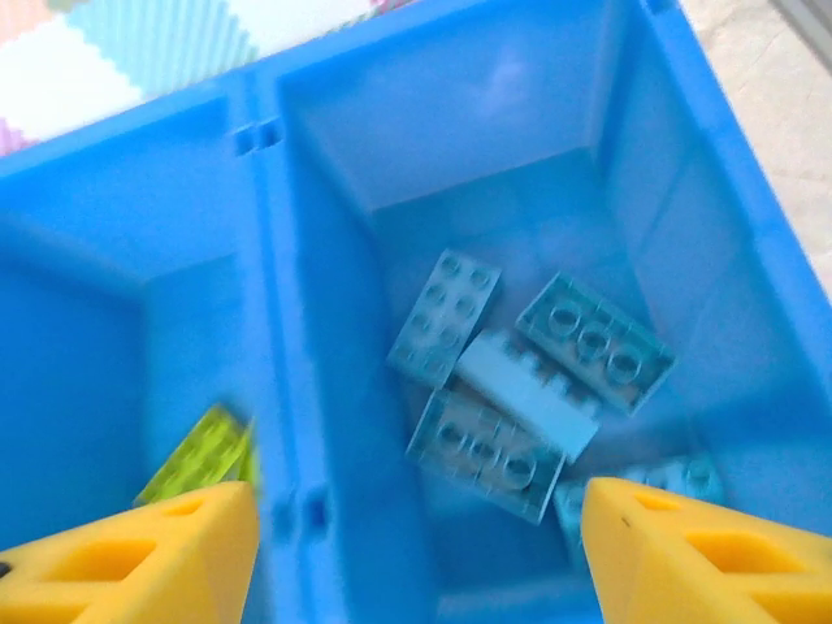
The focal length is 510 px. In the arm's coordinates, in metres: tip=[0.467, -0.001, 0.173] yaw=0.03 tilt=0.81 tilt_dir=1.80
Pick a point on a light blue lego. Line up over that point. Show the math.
Light blue lego: at (463, 441)
Where the gripper would land: (483, 496)
Gap right in the image ≈ -0.007 m
Gap up in the image ≈ 0.023 m
Image right, in the arm's axes = (cos(yaw), sin(yaw)) = (cos(0.03), sin(0.03)) = (1.000, 0.030)
Image up, in the arm's axes = (-sin(yaw), cos(yaw)) = (-0.030, 1.000)
Move = gap right × image right + gap up × image up = -0.007 × (1.000, 0.030) + 0.023 × (-0.030, 1.000) = (-0.008, 0.023) m
New position = tip + move = (0.467, -0.001) + (-0.008, 0.023) = (0.459, 0.022) m
Distance to move = √((-0.008)² + 0.023²) = 0.024 m
Lined up before the move (within 0.02 m)? 0.024 ≥ 0.02, so no
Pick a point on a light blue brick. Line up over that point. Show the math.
Light blue brick: at (581, 330)
Where the gripper would land: (483, 496)
Gap right in the image ≈ 0.049 m
Gap up in the image ≈ 0.070 m
Image right, in the arm's axes = (cos(yaw), sin(yaw)) = (cos(0.03), sin(0.03)) = (1.000, 0.030)
Image up, in the arm's axes = (-sin(yaw), cos(yaw)) = (-0.030, 1.000)
Move = gap right × image right + gap up × image up = 0.049 × (1.000, 0.030) + 0.070 × (-0.030, 1.000) = (0.047, 0.071) m
New position = tip + move = (0.467, -0.001) + (0.047, 0.071) = (0.514, 0.070) m
Distance to move = √(0.047² + 0.071²) = 0.085 m
Lined up before the move (within 0.02 m)? 0.085 ≥ 0.02, so no
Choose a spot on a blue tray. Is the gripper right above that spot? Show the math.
Blue tray: at (388, 168)
Where the gripper would land: (483, 496)
Gap right in the image ≈ -0.038 m
Gap up in the image ≈ 0.159 m
Image right, in the arm's axes = (cos(yaw), sin(yaw)) = (cos(0.03), sin(0.03)) = (1.000, 0.030)
Image up, in the arm's axes = (-sin(yaw), cos(yaw)) = (-0.030, 1.000)
Move = gap right × image right + gap up × image up = -0.038 × (1.000, 0.030) + 0.159 × (-0.030, 1.000) = (-0.043, 0.158) m
New position = tip + move = (0.467, -0.001) + (-0.043, 0.158) = (0.424, 0.157) m
Distance to move = √((-0.043)² + 0.158²) = 0.164 m
Lined up (within 0.02 m)? 0.164 ≥ 0.02, so no
